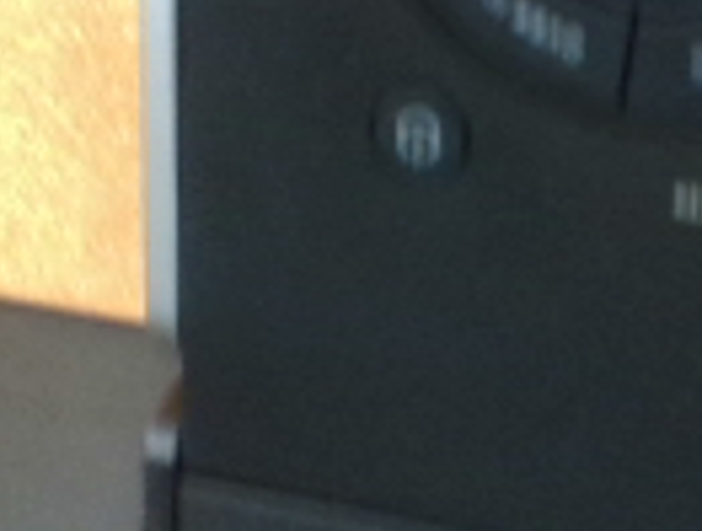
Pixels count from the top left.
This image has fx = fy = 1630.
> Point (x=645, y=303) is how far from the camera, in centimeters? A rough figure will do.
Looks like 20 centimeters.
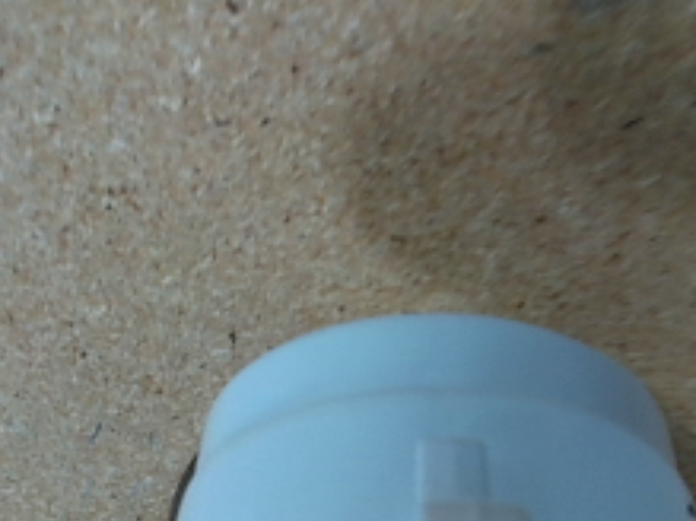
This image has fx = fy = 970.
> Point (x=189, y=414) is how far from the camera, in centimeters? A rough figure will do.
Looks like 24 centimeters.
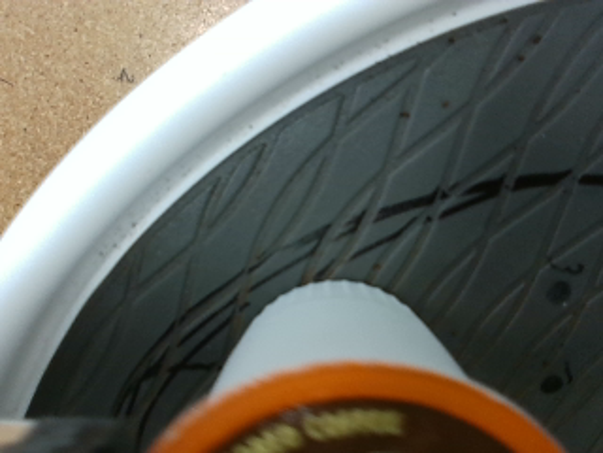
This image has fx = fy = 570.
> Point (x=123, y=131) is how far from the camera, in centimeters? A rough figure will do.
Looks like 9 centimeters.
